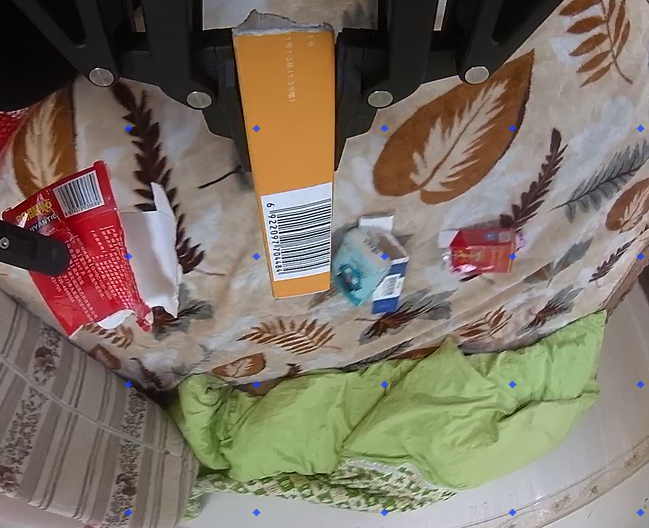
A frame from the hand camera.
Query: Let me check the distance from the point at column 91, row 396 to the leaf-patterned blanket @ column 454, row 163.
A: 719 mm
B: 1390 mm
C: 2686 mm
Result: A: 719 mm
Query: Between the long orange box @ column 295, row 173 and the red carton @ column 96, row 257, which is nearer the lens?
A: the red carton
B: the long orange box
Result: B: the long orange box
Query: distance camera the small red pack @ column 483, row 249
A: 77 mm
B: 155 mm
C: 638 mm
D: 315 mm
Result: D: 315 mm
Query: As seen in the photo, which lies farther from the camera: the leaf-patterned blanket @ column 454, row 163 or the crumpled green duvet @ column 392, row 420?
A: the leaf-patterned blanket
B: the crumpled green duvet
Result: B: the crumpled green duvet
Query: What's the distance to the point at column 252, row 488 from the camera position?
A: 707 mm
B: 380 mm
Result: A: 707 mm
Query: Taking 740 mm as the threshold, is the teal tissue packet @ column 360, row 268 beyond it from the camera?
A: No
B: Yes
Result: A: No
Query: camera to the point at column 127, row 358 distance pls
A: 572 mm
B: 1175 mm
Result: A: 572 mm
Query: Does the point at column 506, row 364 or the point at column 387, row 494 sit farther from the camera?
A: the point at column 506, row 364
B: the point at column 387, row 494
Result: B: the point at column 387, row 494
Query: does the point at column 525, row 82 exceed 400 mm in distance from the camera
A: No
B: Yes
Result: A: No
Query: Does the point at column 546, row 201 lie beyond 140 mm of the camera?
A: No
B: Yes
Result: B: Yes
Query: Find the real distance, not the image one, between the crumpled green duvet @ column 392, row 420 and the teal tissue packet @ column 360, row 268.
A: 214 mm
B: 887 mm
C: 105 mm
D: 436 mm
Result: D: 436 mm
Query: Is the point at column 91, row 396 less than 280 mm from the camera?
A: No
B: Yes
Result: A: No
